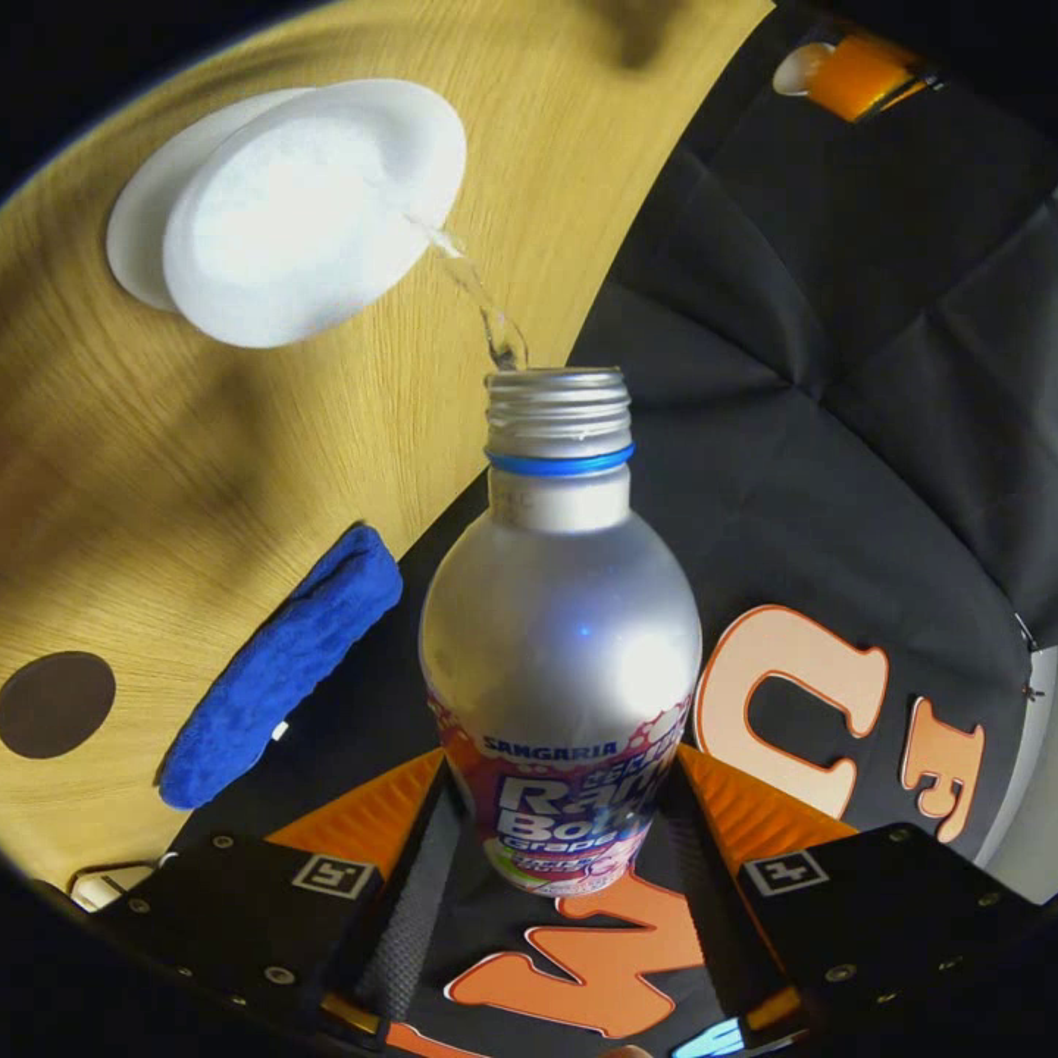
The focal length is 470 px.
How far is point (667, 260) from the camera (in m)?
0.582
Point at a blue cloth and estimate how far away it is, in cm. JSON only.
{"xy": [346, 592], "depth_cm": 32.5}
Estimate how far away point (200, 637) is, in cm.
22.3
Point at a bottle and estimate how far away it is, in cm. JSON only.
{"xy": [560, 622], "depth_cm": 7.3}
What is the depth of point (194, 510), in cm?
17.3
